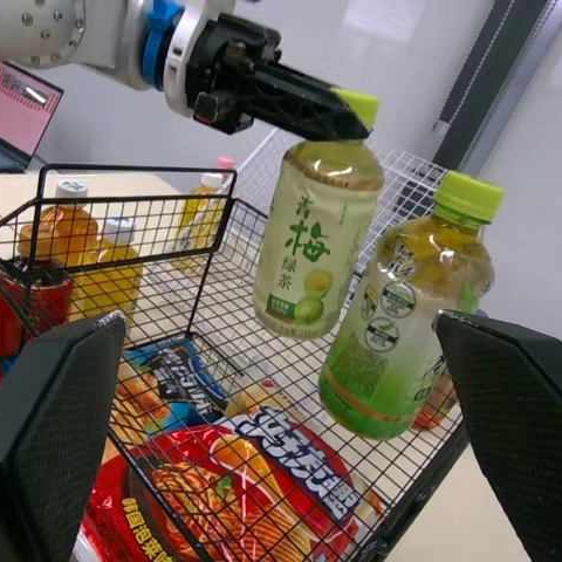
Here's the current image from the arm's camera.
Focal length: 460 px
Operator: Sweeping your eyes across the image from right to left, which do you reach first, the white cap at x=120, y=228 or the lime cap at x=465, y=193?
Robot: the lime cap
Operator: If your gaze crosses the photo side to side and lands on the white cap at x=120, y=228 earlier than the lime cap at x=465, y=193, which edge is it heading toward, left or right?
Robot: right
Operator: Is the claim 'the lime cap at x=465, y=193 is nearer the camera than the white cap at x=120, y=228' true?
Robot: yes
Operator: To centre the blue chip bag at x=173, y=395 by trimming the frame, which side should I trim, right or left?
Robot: right
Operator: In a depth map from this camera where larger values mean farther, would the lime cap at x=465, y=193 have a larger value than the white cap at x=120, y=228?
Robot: no
